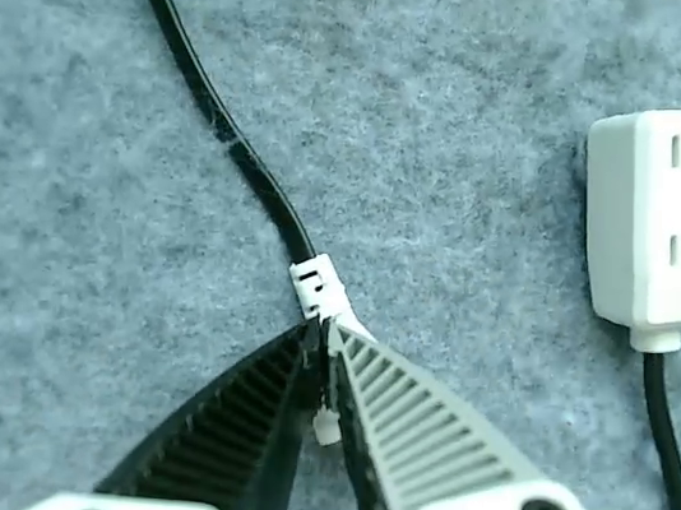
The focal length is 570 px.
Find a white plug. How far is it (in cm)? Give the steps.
Location: (668, 167)
Endpoints: (666, 110), (666, 352)
Apparent size = 352 − 110 = 242 px
True size ≈ 5.5 cm
Distance = focal length × true size / apparent size = 570 × 5.5 / 242 = 13.0 cm
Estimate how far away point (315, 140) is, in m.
0.130
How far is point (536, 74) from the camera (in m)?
0.140
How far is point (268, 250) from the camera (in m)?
0.128
